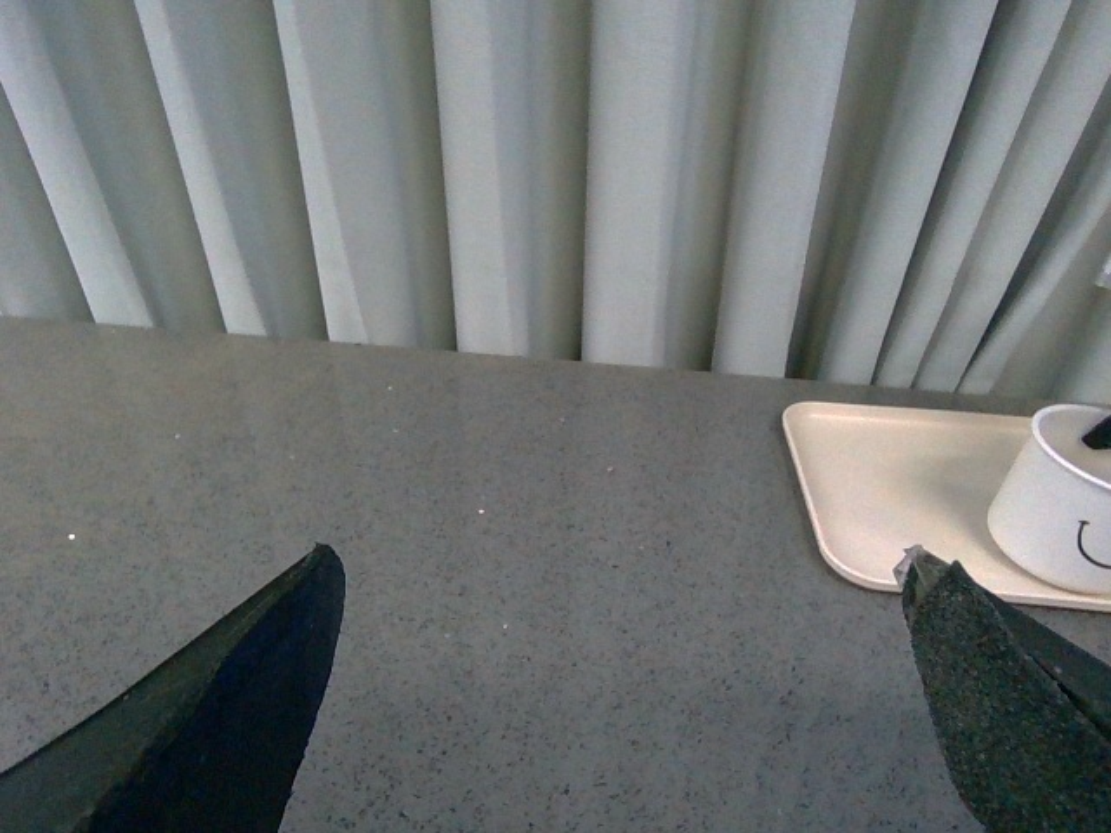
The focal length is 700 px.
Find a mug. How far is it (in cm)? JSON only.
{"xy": [1061, 504], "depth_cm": 40.4}
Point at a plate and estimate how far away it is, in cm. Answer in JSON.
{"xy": [886, 478], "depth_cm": 53.3}
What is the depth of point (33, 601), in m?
0.410
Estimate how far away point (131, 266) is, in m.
0.711
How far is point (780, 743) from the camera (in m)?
0.336
